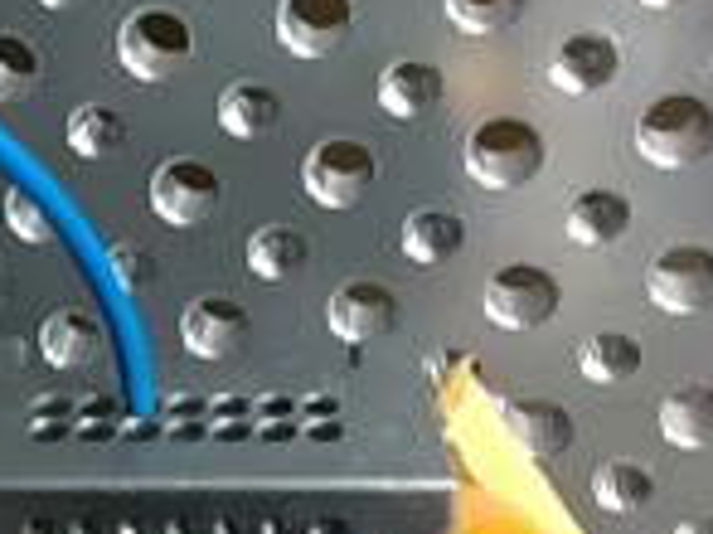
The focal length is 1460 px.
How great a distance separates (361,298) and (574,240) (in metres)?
0.028

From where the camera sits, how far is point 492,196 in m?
0.187

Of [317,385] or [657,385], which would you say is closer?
[317,385]

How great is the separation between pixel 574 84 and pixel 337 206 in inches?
1.29

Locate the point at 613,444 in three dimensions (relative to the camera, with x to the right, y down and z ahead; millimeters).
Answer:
(34, 23, 202)

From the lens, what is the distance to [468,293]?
19.3 centimetres

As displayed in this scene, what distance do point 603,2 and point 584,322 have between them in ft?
0.139

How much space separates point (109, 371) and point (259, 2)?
6.5 centimetres

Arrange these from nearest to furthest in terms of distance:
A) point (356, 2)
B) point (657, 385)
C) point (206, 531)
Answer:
point (206, 531) < point (356, 2) < point (657, 385)

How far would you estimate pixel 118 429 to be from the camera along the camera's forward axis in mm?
119

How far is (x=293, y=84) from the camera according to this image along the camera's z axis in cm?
18.1

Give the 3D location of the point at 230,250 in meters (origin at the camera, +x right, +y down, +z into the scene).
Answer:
(-0.016, -0.002, 0.191)

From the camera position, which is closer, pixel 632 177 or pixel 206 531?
pixel 206 531

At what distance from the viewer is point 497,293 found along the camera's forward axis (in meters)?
0.194

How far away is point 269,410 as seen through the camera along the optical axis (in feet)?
0.410

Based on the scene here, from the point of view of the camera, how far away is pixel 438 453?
0.118m

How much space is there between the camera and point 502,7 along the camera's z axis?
18.0 centimetres

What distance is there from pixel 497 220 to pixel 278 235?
0.028 meters

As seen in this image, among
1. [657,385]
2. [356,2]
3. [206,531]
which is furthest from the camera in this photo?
[657,385]

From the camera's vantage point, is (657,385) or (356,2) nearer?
(356,2)

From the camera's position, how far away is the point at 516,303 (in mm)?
195

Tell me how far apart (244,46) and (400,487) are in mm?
80

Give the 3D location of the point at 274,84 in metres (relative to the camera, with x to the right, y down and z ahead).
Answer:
(-0.010, -0.023, 0.181)
